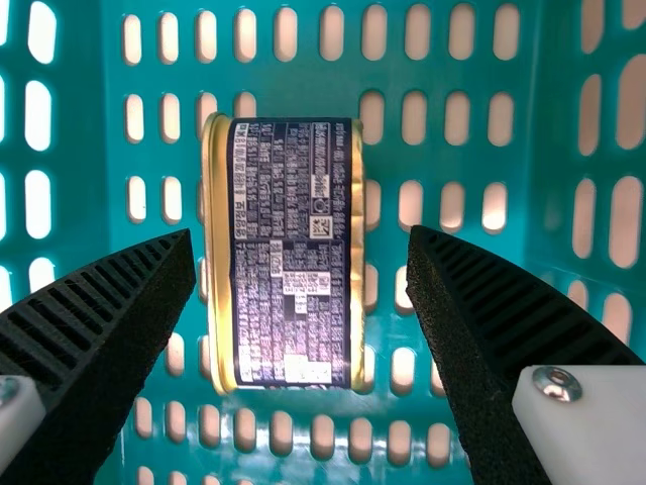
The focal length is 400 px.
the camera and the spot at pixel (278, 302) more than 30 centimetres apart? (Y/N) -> N.
